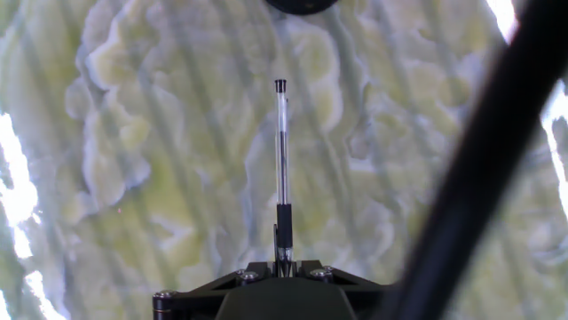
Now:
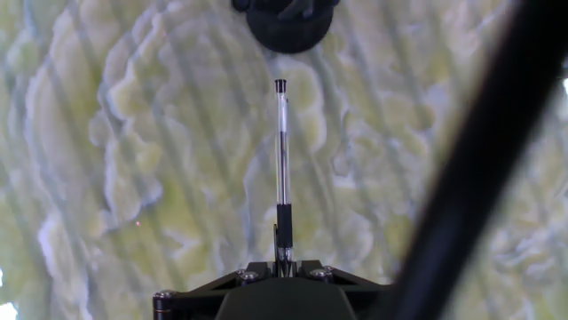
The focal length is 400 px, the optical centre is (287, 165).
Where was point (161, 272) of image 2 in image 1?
[149, 264]
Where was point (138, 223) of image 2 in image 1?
[119, 210]
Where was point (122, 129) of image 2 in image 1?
[103, 99]
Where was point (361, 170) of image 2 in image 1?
[382, 152]
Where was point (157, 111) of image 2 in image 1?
[145, 79]
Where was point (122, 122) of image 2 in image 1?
[104, 91]
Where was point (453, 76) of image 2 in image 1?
[492, 44]
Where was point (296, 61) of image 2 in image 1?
[309, 24]
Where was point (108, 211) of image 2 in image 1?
[87, 193]
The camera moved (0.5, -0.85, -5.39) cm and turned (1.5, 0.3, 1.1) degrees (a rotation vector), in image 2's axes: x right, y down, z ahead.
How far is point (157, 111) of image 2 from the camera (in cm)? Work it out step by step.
Same point in image 1: (145, 79)
Lens distortion: small
Corrected for the turn = (145, 79) rotated by (-1.5, -0.3, -1.1) degrees = (142, 92)
Disparity in y = 92 - 111 = -19 px
Pixels from centre = 92 - 165 = -73 px
Depth = (focal length * move down - pixels from centre * move ahead) / disparity = (400 * (-0.85) - (-73) * (-5.39)) / (-19) = (-340 - 393.47) / (-19) = -733.47 / (-19) = 38.6 cm
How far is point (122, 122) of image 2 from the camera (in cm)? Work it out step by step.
Same point in image 1: (104, 91)
Lens distortion: small
Corrected for the turn = (104, 91) rotated by (-1.5, -0.3, -1.1) degrees = (101, 105)
Disparity in x = 101 - 122 = -21 px
Pixels from centre = 101 - 287 = -186 px
Depth = (focal length * move right - pixels from centre * move ahead) / disparity = (400 * 0.5 - (-186) * (-5.39)) / (-21) = (200 - 1002.54) / (-21) = -802.54 / (-21) = 38.2 cm
